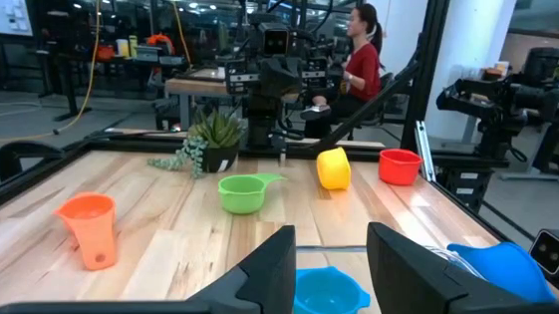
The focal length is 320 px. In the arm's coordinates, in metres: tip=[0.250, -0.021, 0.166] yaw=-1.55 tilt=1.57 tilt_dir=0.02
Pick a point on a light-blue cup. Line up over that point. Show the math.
Light-blue cup: pixel (330, 298)
Going straight down, the gripper lands: below the picture
Gap right in the picture ~ 0.034 m
Gap up in the picture ~ 0.166 m
Picture right, in the arm's axes = (cos(yaw), sin(yaw)) = (cos(-1.55), sin(-1.55)) = (0.021, -1.000)
Picture up, in the arm's axes = (-sin(yaw), cos(yaw)) = (1.000, 0.021)
Move = gap right * picture right + gap up * picture up = 0.034 * (0.021, -1.000) + 0.166 * (1.000, 0.021) = (0.167, -0.031) m
New position = tip + move = (0.250, -0.021) + (0.167, -0.031) = (0.417, -0.052) m
Distance to move = sqrt(0.167**2 + (-0.031)**2) = 0.170 m
Already lined up (within 0.02 m)? 0.170 >= 0.02, so no
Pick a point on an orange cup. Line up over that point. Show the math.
Orange cup: pixel (86, 212)
Going straight down, the gripper lands: below the picture
Gap right in the picture ~ -0.279 m
Gap up in the picture ~ 0.283 m
Picture right, in the arm's axes = (cos(yaw), sin(yaw)) = (cos(-1.55), sin(-1.55)) = (0.021, -1.000)
Picture up, in the arm's axes = (-sin(yaw), cos(yaw)) = (1.000, 0.021)
Move = gap right * picture right + gap up * picture up = -0.279 * (0.021, -1.000) + 0.283 * (1.000, 0.021) = (0.277, 0.285) m
New position = tip + move = (0.250, -0.021) + (0.277, 0.285) = (0.527, 0.264) m
Distance to move = sqrt(0.277**2 + 0.285**2) = 0.397 m
Already lined up (within 0.02 m)? 0.397 >= 0.02, so no
